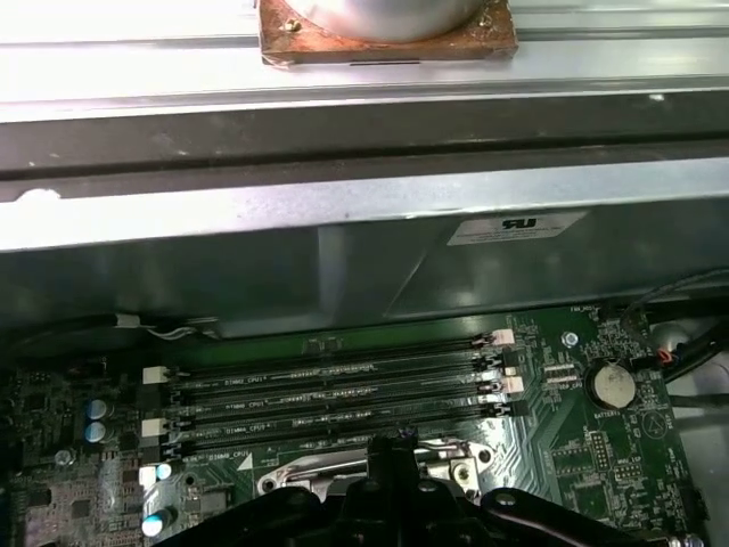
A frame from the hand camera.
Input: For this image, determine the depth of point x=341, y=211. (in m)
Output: Roughly 0.064 m from the viewpoint.
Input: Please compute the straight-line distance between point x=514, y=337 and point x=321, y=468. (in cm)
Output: Roughly 10.8 cm in a straight line.
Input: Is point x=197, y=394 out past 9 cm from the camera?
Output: Yes
